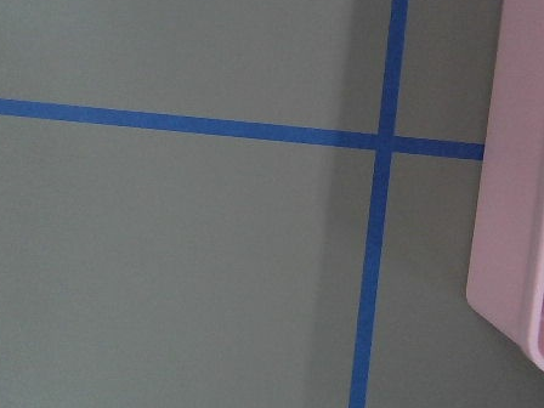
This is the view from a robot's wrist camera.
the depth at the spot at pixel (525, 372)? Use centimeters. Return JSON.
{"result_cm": 35.5}
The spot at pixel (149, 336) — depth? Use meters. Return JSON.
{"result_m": 0.348}
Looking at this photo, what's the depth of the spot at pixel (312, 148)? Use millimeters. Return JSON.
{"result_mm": 350}
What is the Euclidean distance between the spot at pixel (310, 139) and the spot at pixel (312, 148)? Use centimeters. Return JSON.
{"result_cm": 0.6}
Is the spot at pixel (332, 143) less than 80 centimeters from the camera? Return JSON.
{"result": true}
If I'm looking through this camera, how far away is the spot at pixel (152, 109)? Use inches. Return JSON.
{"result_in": 13.6}
